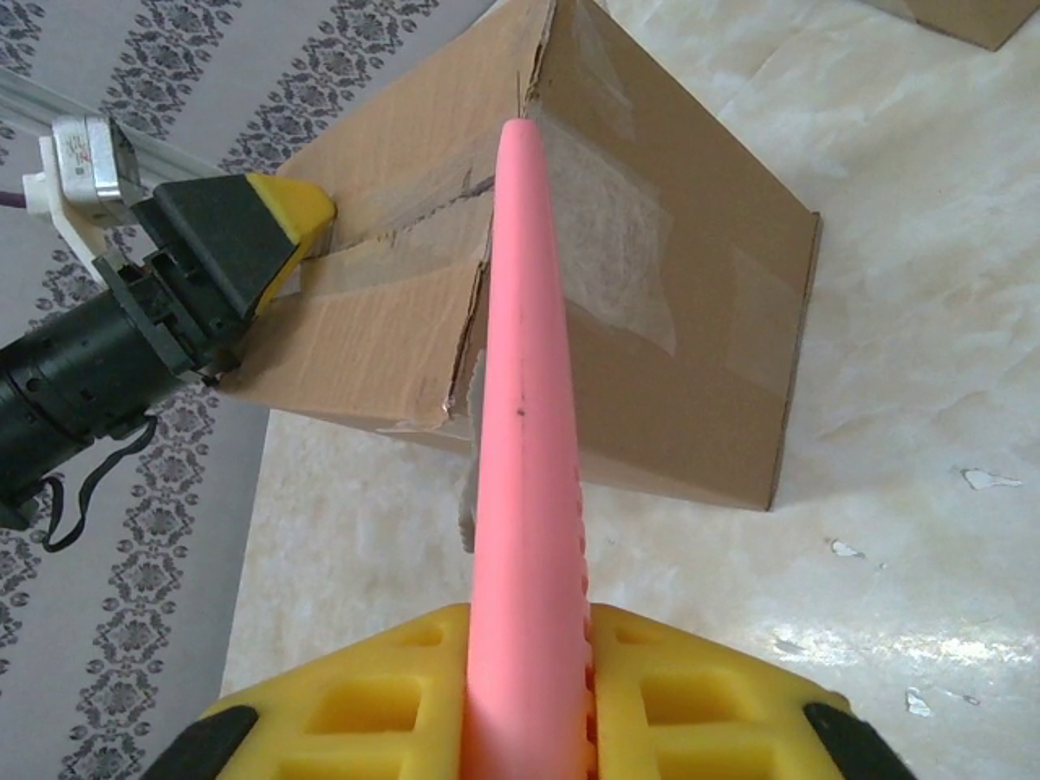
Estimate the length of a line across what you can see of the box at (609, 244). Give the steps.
Real size ~ 28.1 cm
Opposite edges: (280, 172), (810, 288)
Apparent size = sqrt((810 - 280)**2 + (288 - 172)**2) = 543 px
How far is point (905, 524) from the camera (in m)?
0.226
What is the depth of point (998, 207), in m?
0.231
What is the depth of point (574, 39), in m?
0.181
